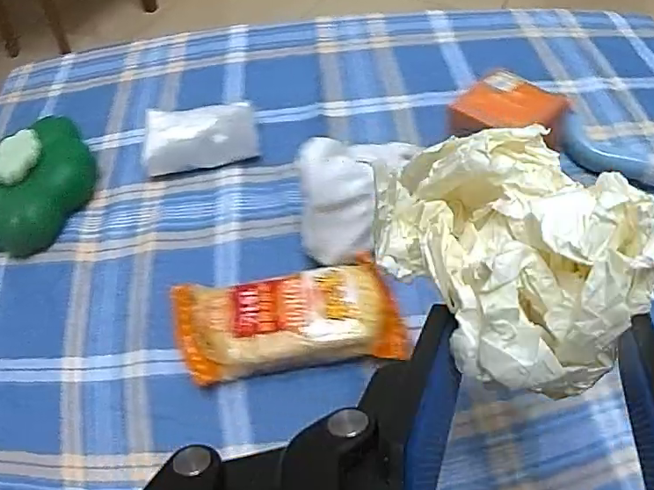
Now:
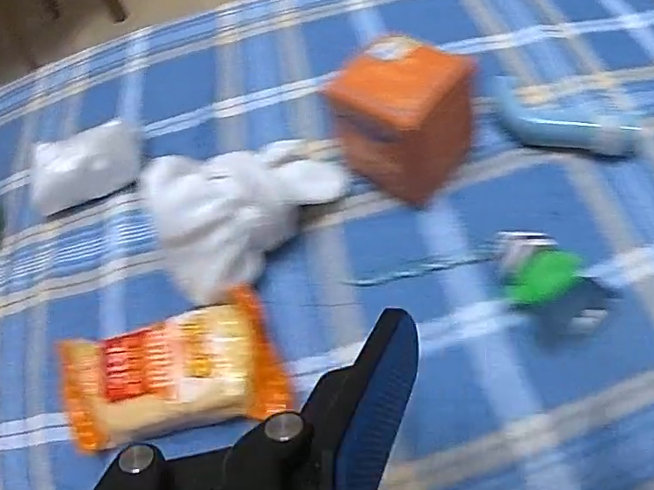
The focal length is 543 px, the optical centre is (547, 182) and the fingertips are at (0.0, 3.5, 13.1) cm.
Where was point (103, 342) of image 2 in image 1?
[230, 288]
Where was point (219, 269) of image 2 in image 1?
[351, 236]
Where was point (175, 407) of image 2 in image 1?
[304, 344]
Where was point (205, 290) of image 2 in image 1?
[334, 252]
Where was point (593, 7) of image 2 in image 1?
[639, 66]
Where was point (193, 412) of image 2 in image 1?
[320, 349]
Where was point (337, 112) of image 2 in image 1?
[459, 126]
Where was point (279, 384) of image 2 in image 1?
[400, 331]
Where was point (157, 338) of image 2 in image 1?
[293, 286]
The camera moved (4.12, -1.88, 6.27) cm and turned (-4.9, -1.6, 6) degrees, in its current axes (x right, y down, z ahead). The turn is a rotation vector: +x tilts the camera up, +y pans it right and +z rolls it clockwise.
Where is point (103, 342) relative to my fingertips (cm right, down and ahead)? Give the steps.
Match in image 1: (230, 288)
Lens distortion: too large to triangulate
Estimated depth ≈ 14.3 cm
Right of the camera ≈ -16.4 cm
Down from the camera ≈ 5.9 cm
From the fingertips = (right, down, depth) - fingertips = (-16.4, 5.9, 14.3) - (0.0, 3.5, 13.1) = (-16.4, 2.4, 1.2) cm
Between the fingers? no
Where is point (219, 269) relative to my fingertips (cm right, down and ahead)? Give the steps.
Match in image 1: (351, 236)
Lens distortion: too large to triangulate
Estimated depth ≈ 16.7 cm
Right of the camera ≈ -11.8 cm
Down from the camera ≈ 3.1 cm
From the fingertips = (right, down, depth) - fingertips = (-11.8, 3.1, 16.7) - (0.0, 3.5, 13.1) = (-11.8, -0.4, 3.6) cm
Between the fingers? no
